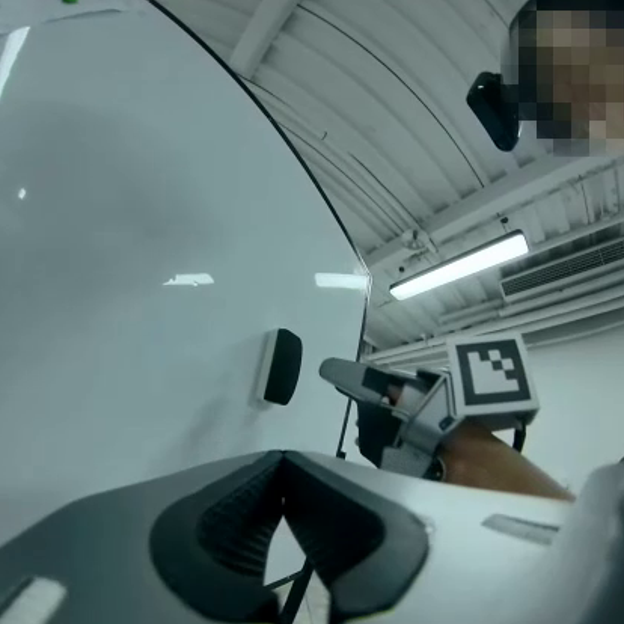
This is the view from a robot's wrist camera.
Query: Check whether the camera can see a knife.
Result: No
